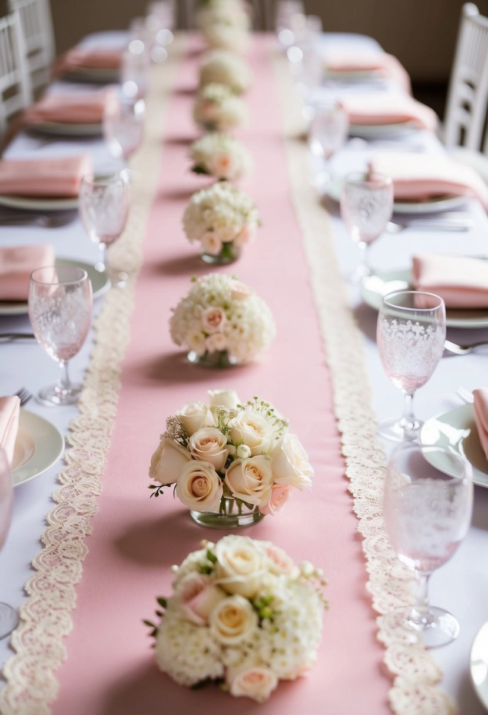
Query: Depth estimate for the white dinner plate near column 407, row 205, please. [feet]
Result: Approximately 7.5 feet.
Query: How distant is the folded pink napkin near column 388, row 110 from the stemmed glass near column 428, row 525, in feet?
Result: Approximately 6.1 feet.
Query: what is distance of the clear glass vase near column 229, row 515 to the camera
[feet]
Result: Approximately 4.4 feet.
Query: camera to point column 296, row 115 distance pls
[feet]
Result: Approximately 10.2 feet.
